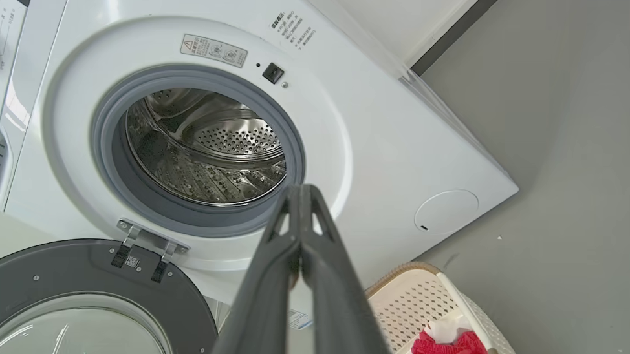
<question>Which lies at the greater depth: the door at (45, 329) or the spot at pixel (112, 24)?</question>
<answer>the door at (45, 329)</answer>
